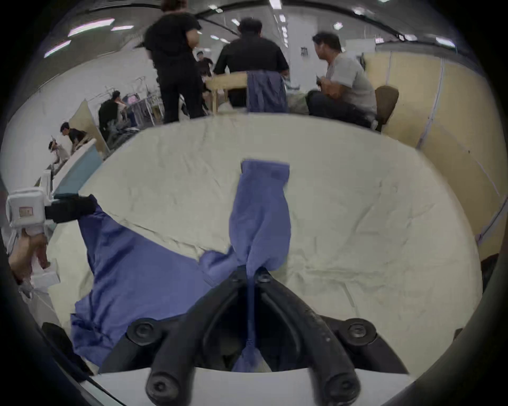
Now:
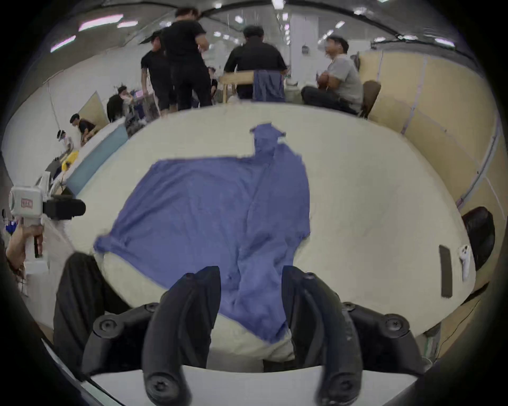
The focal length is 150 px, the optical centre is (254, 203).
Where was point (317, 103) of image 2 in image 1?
[324, 114]
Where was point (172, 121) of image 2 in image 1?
[146, 142]
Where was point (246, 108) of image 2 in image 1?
[236, 122]
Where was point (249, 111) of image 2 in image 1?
[239, 128]
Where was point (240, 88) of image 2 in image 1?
[232, 94]
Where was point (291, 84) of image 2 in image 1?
[293, 87]
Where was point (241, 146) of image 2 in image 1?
[218, 209]
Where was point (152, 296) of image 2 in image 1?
out of view
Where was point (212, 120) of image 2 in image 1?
[188, 144]
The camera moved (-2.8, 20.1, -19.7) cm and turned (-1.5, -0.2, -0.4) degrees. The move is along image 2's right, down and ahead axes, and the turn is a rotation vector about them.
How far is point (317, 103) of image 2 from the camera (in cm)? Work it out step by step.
Same point in image 1: (324, 114)
Lens distortion: too large to triangulate
Depth by eye ≈ 102.1 cm
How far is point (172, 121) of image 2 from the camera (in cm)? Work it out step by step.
Same point in image 1: (146, 142)
Lens distortion: too large to triangulate
Depth by eye ≈ 82.0 cm
